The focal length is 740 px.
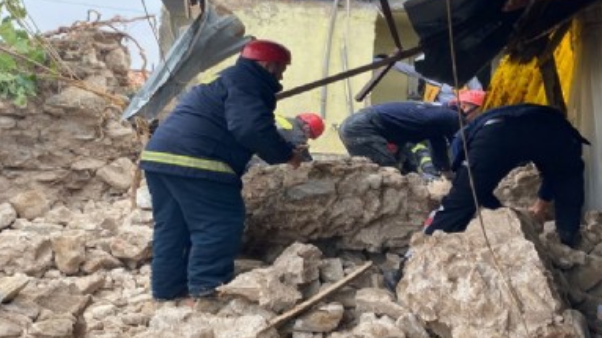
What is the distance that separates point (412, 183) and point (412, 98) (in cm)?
646

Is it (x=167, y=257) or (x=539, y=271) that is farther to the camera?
(x=167, y=257)

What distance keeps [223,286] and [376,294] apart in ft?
2.62

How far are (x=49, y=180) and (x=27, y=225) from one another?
1.14 m

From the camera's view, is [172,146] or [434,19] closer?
[172,146]

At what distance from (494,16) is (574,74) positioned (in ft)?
2.39

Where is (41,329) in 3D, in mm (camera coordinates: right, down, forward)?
(-1123, 693, 3235)

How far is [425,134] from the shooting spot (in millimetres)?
6507

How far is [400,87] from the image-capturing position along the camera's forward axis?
12.2m

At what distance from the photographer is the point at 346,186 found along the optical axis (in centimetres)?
490

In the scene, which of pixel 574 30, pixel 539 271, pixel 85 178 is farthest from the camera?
pixel 85 178

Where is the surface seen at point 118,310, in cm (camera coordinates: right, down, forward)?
(-102, 79, 418)

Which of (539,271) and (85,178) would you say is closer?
(539,271)

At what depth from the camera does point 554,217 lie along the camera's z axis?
16.2 ft

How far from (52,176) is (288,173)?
294 centimetres

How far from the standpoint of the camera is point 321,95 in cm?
995

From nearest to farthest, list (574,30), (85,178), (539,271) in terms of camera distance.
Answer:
(539,271)
(574,30)
(85,178)

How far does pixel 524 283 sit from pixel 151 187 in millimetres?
2155

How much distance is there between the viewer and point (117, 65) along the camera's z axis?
775 cm

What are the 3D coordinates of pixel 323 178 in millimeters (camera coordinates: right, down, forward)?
(148, 62, 4998)

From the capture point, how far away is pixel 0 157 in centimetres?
678

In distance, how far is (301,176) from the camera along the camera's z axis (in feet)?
16.4

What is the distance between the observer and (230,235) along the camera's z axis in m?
4.18
